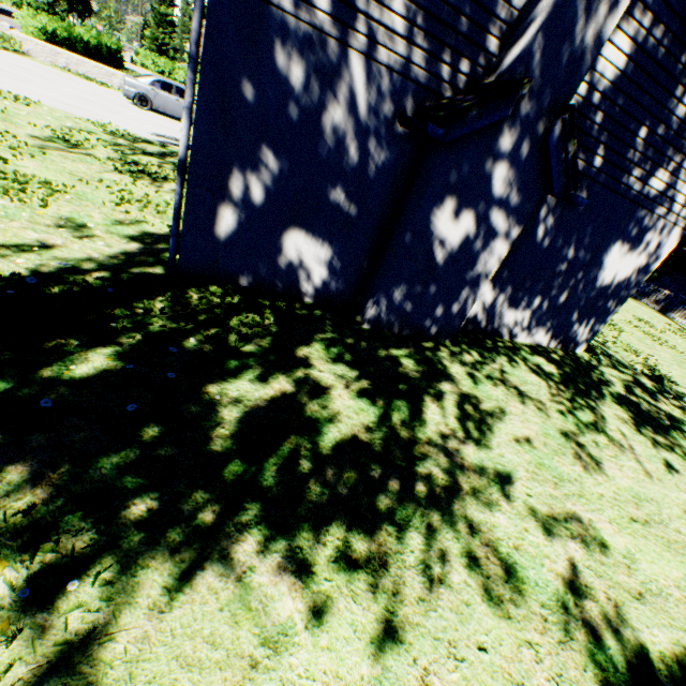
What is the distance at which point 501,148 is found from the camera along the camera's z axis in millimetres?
4855

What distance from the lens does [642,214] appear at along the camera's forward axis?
23.4 ft

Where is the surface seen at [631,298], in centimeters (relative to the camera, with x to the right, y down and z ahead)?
(2148, -331, 2550)

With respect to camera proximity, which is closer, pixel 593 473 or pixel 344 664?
pixel 344 664

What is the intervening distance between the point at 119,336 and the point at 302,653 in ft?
11.3

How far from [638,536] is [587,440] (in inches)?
68.5

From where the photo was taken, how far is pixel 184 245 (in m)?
5.06

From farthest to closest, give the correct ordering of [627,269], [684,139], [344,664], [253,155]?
1. [627,269]
2. [684,139]
3. [253,155]
4. [344,664]

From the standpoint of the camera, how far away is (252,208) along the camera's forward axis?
500cm

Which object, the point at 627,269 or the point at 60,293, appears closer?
the point at 60,293

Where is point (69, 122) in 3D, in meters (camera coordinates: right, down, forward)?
(-8.22, -6.61, 10.29)

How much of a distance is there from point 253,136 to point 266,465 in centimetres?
408

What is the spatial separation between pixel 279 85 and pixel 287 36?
0.47m

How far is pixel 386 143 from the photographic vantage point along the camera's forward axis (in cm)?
497

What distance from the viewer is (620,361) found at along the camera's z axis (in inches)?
403

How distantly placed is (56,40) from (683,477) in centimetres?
3226

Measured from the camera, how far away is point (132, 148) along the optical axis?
10.4 meters

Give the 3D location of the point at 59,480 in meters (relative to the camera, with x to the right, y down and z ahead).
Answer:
(-2.03, 0.99, 2.46)

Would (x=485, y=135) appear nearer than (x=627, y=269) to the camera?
Yes

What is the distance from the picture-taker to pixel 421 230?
5293 millimetres

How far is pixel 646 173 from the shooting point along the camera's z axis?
6.53m

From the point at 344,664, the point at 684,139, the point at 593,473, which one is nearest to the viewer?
the point at 344,664

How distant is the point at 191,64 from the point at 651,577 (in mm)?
7654
